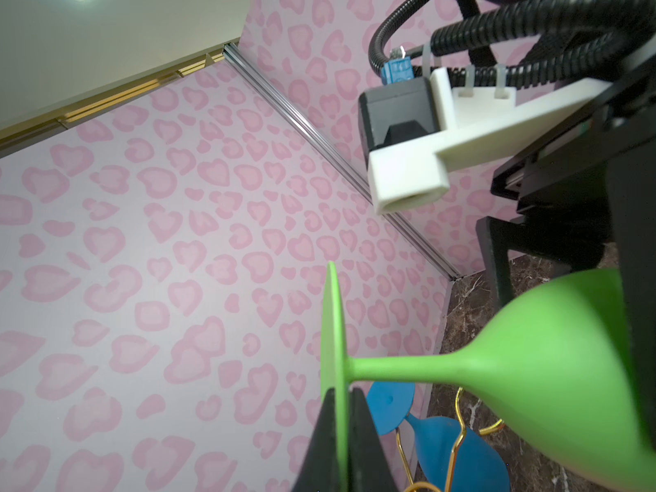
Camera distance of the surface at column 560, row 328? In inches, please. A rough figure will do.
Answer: Looks like 4 inches.
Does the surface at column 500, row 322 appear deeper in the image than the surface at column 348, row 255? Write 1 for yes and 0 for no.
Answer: 0
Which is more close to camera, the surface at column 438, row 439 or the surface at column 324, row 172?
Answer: The surface at column 438, row 439 is the nearer one.
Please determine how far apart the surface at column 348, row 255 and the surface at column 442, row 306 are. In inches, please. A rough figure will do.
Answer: Roughly 14 inches.
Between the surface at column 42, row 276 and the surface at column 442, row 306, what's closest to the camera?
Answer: The surface at column 42, row 276 is nearer the lens.
